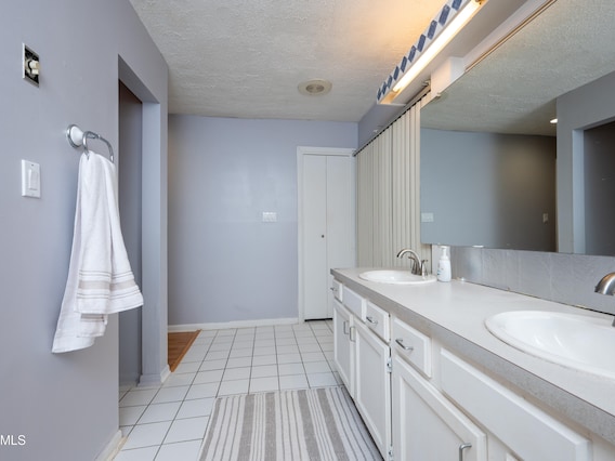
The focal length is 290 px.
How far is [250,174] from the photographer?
3324 millimetres

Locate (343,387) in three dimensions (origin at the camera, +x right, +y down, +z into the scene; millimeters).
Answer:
(248, 1060, 1964)

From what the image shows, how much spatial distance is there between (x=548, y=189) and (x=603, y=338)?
0.53m

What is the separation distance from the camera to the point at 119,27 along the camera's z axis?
1.52 meters

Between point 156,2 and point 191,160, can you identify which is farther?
point 191,160

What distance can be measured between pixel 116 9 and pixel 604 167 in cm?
213

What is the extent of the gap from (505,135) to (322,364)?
1.98 meters

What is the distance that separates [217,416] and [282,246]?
6.29 feet

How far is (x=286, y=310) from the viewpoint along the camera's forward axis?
3392mm

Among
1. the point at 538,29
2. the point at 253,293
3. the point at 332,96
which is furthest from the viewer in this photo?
the point at 253,293

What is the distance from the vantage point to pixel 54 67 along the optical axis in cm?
107

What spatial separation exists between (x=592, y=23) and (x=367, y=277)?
132 cm

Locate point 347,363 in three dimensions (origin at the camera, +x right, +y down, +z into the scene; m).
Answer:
(0.24, 0.78, 1.72)

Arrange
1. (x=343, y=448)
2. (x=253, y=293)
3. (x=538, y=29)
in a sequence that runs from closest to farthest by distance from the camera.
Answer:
(x=538, y=29)
(x=343, y=448)
(x=253, y=293)

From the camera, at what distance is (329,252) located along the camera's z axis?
3.49m

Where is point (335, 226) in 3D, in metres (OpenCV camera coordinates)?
(0.34, -0.05, 3.50)

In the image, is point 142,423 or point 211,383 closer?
point 142,423

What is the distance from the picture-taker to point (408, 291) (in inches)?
49.0

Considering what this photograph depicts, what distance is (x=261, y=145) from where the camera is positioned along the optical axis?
3.33 meters

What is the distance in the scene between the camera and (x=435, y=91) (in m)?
1.66

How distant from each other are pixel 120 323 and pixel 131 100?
5.19 feet

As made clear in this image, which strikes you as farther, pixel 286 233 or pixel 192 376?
pixel 286 233

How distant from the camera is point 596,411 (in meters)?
0.41
